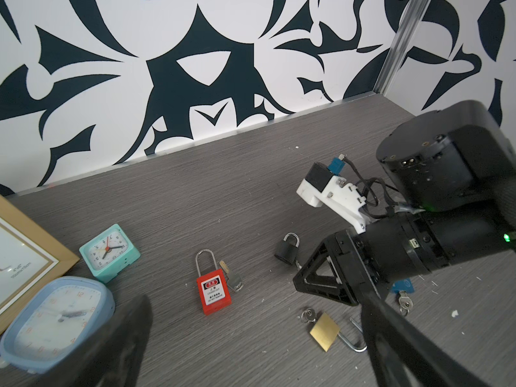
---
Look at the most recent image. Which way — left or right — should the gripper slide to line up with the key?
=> Right.
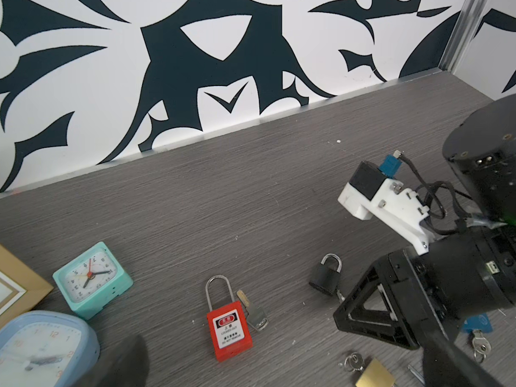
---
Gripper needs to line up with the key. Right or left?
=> Right.
